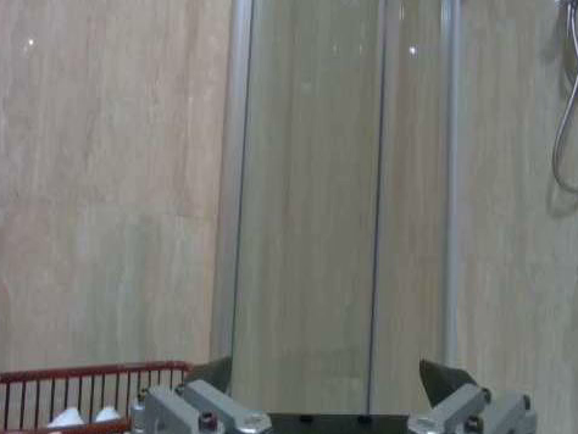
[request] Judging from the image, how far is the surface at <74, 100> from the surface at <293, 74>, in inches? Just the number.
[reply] 15
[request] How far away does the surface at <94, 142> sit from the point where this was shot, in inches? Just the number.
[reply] 27
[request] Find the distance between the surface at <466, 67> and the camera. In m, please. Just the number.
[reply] 1.24
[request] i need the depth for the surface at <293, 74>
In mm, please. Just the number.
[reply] 786
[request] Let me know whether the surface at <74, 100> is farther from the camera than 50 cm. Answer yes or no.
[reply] yes
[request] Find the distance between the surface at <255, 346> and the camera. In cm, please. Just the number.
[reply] 79
